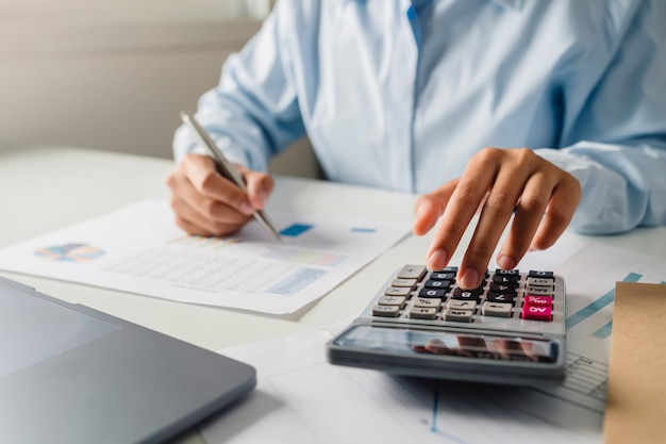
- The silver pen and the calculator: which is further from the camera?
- The silver pen.
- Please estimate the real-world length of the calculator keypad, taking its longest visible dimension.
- Around 4.6 inches.
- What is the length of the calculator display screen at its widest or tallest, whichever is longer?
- Around 4.7 inches.
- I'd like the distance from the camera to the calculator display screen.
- Around 23.3 inches.
